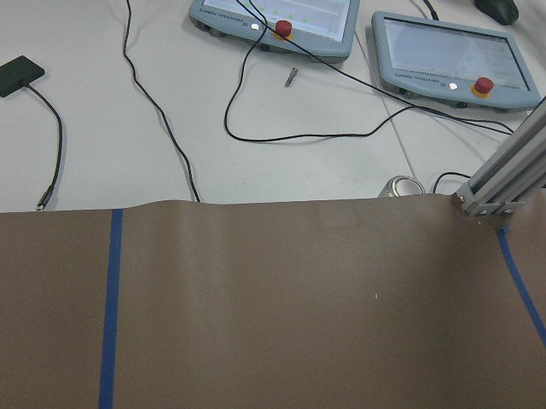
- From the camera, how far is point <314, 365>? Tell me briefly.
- The photo places point <314, 365> at a depth of 33.5 cm.
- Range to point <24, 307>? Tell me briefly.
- The scene depth at point <24, 307> is 32.3 cm.
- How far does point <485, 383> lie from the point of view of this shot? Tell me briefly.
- The distance between the lens and point <485, 383> is 34.8 cm.
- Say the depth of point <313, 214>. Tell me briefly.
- The depth of point <313, 214> is 41.5 cm.
